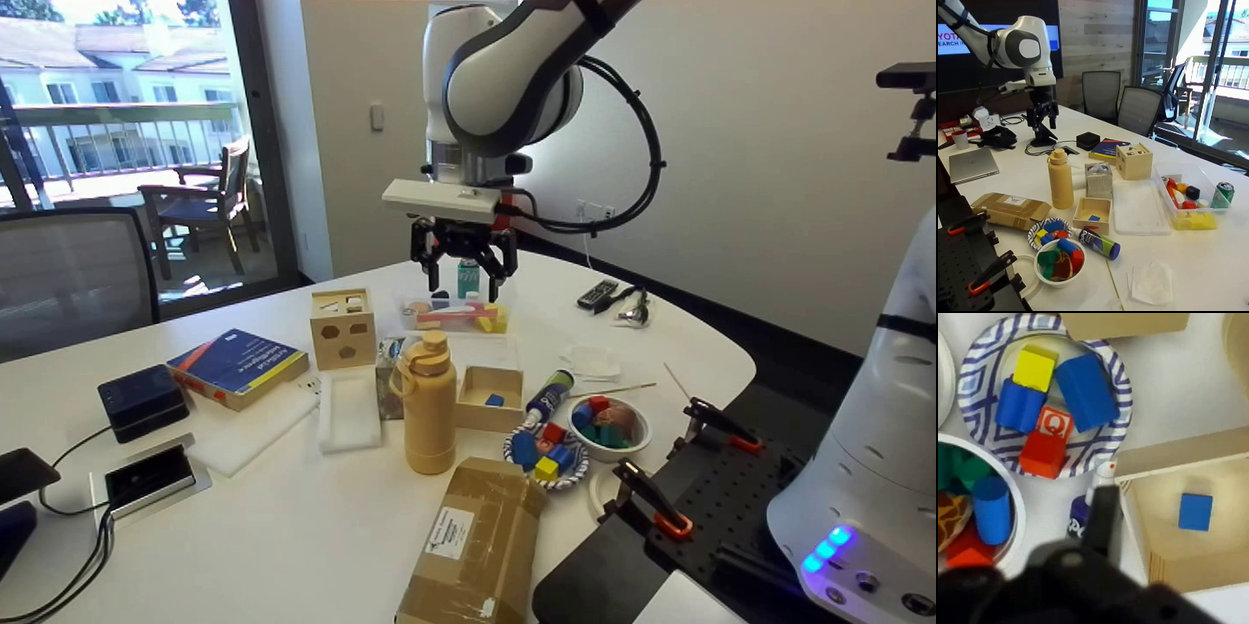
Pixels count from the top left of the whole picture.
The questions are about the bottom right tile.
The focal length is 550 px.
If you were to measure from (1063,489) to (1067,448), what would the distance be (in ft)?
0.158

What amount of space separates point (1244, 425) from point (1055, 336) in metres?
0.187

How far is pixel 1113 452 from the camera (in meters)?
0.481

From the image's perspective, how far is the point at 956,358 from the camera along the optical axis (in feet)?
1.650

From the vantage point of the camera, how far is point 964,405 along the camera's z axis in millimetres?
484

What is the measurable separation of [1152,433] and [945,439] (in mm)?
179

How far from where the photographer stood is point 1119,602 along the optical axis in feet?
0.313

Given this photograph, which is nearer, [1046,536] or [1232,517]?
[1232,517]

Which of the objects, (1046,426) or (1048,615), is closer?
(1048,615)

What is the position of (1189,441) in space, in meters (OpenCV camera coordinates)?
(0.087, -0.025, 0.493)

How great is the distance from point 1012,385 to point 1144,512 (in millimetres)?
175

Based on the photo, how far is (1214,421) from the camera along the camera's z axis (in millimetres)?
495

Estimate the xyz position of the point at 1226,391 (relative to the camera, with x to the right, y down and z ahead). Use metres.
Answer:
(0.120, -0.070, 0.483)

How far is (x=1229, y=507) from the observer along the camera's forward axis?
520 mm

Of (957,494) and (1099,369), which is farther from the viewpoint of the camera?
(957,494)

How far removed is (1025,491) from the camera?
1.792 feet

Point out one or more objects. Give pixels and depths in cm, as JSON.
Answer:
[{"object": "open wooden box", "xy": [1197, 461], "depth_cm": 44.7}, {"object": "patterned bowl", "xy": [980, 367], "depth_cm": 47.9}]

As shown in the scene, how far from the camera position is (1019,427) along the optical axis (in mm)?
485
